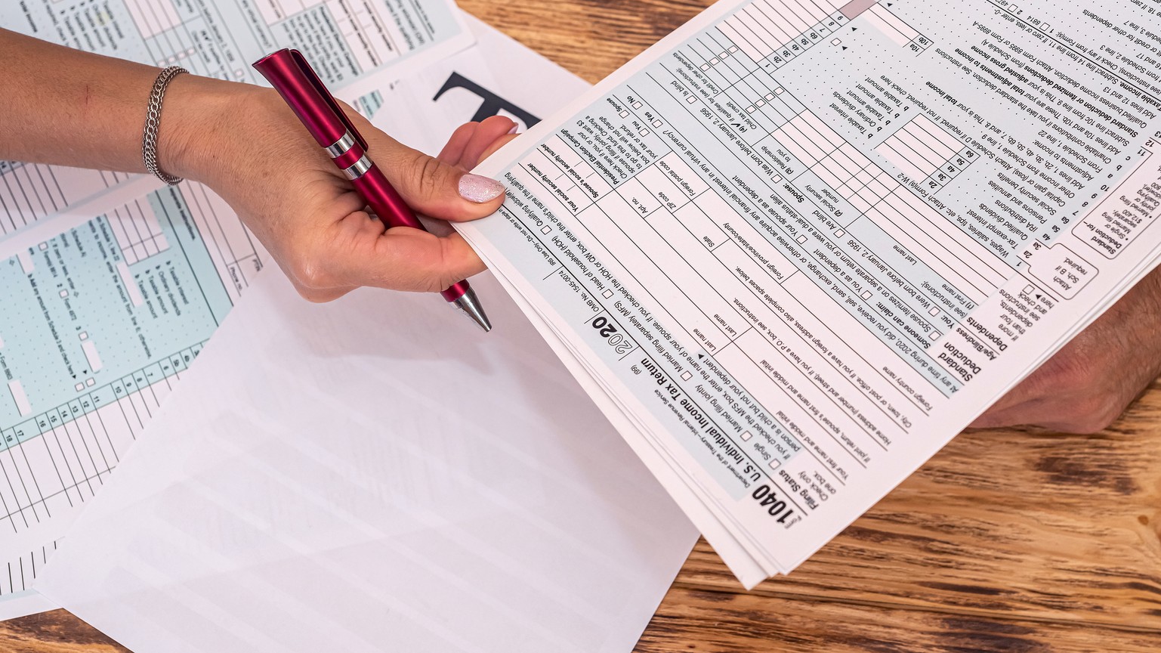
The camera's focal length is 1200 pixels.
the red pen at (351, 153) z distance from camera ... 40.8 centimeters
point (816, 402) z distance from camera ... 38.8 centimeters
point (930, 30) z distance from camera ... 45.0 centimeters
the silver bracelet at (157, 125) z distance from camera ... 45.5 centimeters
